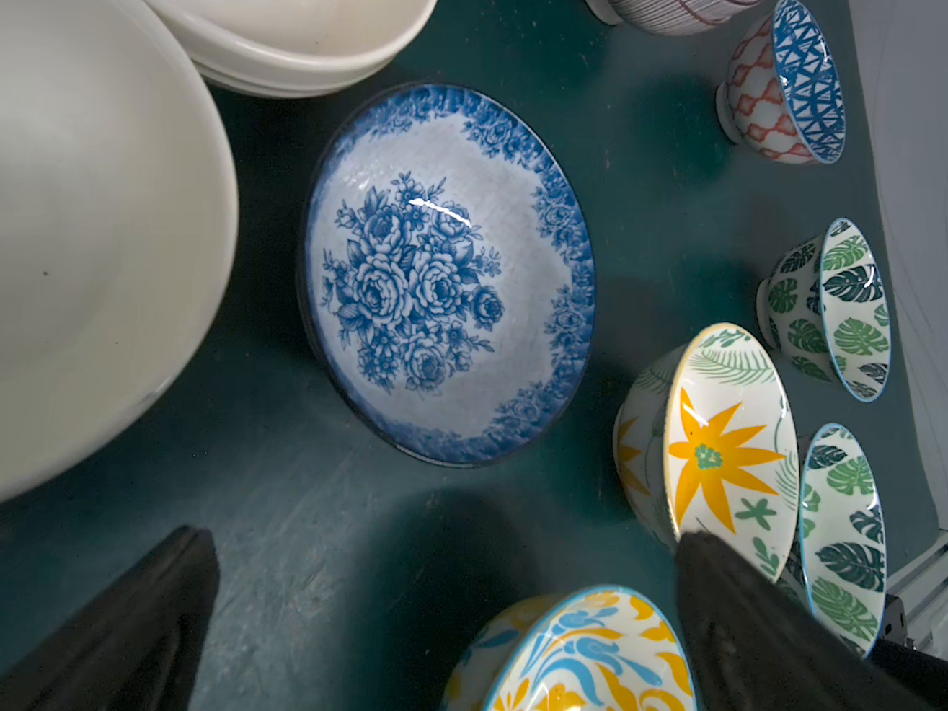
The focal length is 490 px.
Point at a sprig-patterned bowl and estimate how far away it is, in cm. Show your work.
Location: (821, 295)
Endpoints: (789, 251), (882, 391)
Span in pixels = √((882 - 789)² + (391 - 251)²) = 168 px
True span ≈ 11.8 cm
Depth = focal length × true span / span in pixels = 490 × 11.8 / 168 = 34.4 cm
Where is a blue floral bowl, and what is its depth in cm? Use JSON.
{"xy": [446, 253], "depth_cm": 20.1}
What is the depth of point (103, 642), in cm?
6.7
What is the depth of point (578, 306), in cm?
19.2
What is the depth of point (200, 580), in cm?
9.2
